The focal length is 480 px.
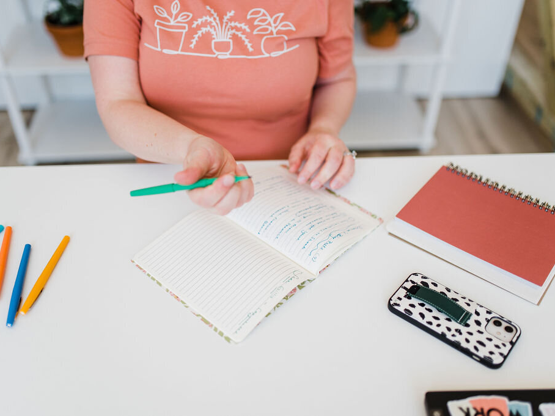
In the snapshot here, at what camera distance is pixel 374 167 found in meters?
0.88

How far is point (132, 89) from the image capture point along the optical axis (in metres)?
0.88

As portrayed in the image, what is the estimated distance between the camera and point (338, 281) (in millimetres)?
667

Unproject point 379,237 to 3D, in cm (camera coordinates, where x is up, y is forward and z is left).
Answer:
(-5, 74, -16)

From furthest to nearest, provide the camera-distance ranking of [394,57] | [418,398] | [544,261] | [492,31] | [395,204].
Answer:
[492,31] > [394,57] > [395,204] > [544,261] > [418,398]

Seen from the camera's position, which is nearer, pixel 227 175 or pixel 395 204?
pixel 227 175

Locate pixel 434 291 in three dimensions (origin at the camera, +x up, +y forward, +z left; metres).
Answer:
(-0.11, 0.64, -0.21)

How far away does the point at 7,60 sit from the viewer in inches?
63.3

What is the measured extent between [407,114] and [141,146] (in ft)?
4.86

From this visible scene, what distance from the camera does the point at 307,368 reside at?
57 cm

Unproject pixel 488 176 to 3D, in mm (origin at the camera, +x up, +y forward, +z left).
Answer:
(57, 854, -378)

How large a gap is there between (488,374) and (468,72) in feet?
6.50

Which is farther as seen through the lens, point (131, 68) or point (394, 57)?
point (394, 57)

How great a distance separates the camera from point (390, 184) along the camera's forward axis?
0.84 meters

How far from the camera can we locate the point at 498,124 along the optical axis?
217 cm

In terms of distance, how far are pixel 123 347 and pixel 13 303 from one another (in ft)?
0.54

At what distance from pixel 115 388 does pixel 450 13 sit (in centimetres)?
157

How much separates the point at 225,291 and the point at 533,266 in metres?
0.43

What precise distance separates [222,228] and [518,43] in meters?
2.01

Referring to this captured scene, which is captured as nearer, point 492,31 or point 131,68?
point 131,68

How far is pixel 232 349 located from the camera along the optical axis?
1.91 feet

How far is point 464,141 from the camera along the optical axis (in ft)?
6.79

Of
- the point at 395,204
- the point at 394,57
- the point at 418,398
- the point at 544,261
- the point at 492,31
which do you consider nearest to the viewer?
the point at 418,398
